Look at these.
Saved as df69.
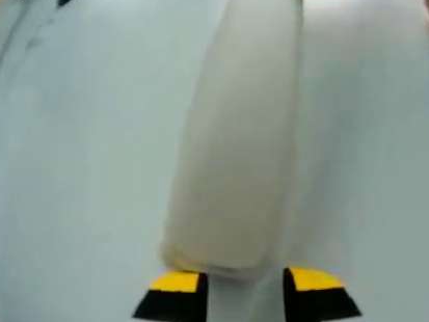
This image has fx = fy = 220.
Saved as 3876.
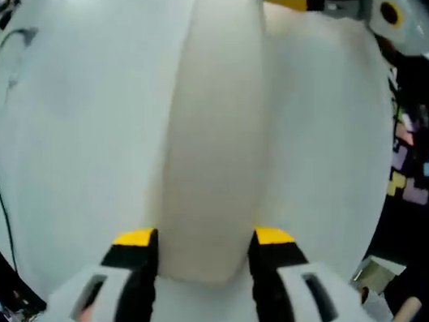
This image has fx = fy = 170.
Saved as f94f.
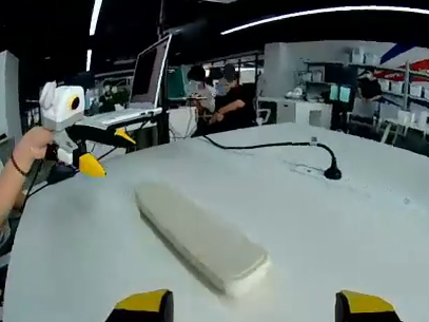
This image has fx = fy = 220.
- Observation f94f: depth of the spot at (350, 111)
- 136.9 inches
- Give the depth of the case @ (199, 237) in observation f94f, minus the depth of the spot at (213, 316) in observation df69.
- 4.1 inches
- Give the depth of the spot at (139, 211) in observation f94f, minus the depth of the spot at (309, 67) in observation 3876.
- 8.1 inches
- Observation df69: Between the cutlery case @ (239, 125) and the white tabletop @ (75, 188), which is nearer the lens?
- The cutlery case
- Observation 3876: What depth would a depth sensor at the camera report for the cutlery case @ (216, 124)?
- 3.5 inches
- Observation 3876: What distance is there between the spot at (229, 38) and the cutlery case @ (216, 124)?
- 2.3 inches
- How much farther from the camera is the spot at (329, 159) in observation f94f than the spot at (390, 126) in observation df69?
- 15.5 inches
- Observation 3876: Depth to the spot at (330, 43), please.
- 4.9 inches
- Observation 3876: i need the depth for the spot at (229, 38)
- 3.4 inches
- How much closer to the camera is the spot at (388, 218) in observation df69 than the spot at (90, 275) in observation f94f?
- 3.3 inches
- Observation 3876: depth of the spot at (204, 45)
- 3.4 inches
